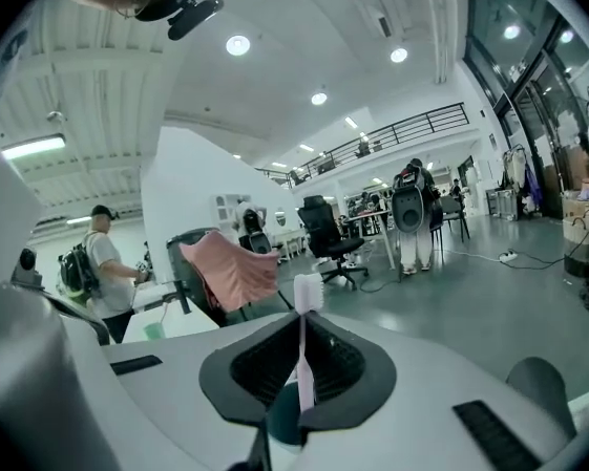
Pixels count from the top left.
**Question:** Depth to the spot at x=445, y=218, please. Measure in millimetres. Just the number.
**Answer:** 1913

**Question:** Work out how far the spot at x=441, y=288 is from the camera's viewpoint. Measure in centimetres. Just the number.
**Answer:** 102.4

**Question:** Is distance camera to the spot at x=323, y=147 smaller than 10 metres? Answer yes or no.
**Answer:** Yes.

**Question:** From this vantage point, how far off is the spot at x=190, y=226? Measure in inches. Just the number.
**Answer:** 102.7

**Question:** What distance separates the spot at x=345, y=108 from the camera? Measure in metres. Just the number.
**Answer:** 5.111

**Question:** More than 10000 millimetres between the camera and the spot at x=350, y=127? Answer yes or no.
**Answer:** No.

